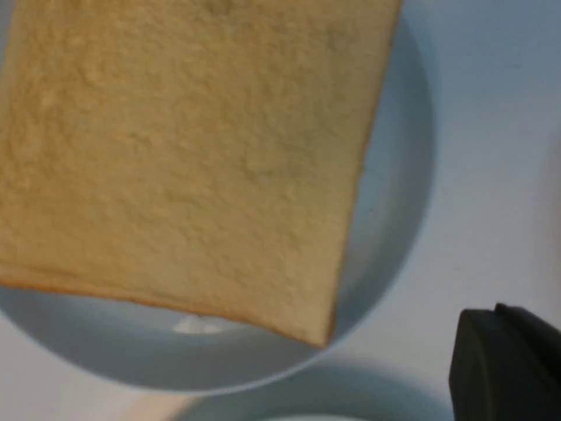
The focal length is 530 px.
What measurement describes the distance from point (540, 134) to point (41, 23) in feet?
0.655

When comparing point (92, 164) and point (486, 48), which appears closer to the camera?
point (92, 164)

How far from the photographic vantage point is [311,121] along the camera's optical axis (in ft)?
0.630

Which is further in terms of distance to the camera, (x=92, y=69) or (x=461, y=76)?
(x=461, y=76)

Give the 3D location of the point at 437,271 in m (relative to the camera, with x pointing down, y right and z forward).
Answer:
(0.026, 0.066, 0.220)

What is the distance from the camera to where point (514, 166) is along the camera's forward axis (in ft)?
0.729

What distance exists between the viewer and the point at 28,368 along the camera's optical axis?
21.4 centimetres

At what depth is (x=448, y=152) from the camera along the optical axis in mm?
221

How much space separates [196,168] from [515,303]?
14.3cm

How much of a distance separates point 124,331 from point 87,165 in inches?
2.63

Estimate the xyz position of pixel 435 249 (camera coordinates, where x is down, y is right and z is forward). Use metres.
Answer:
(0.017, 0.065, 0.220)

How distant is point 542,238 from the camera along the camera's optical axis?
0.728ft

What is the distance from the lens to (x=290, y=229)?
194 millimetres

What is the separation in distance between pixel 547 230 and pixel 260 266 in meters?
0.124

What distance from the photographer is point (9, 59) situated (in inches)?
7.41

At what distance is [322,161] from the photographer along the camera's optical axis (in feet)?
0.630

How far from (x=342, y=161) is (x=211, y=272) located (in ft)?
0.207

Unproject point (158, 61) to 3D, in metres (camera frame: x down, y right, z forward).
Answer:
(-0.054, -0.044, 0.192)

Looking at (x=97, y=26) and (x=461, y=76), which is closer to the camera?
(x=97, y=26)

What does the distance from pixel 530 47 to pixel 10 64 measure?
8.03 inches

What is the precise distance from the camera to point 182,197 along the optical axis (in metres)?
0.193
